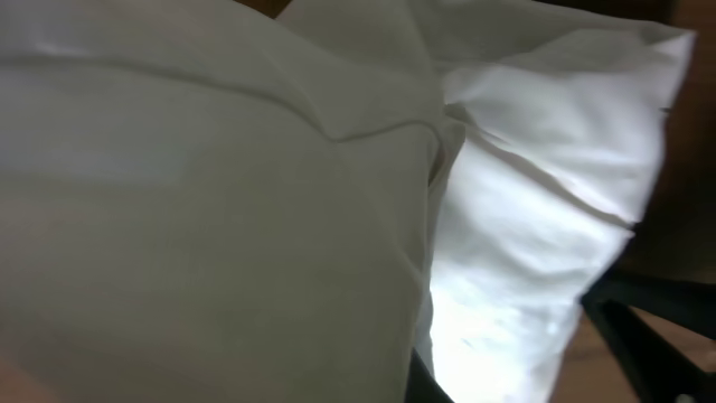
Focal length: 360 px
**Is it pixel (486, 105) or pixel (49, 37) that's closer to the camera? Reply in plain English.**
pixel (486, 105)

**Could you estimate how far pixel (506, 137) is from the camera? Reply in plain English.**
Somewhere near 13.1 cm.

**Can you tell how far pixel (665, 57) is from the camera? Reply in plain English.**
Pixel (665, 57) sits about 12.1 cm away.

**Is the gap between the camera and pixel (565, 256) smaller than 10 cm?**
No

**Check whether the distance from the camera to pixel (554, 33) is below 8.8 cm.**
No

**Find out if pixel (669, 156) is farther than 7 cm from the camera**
Yes

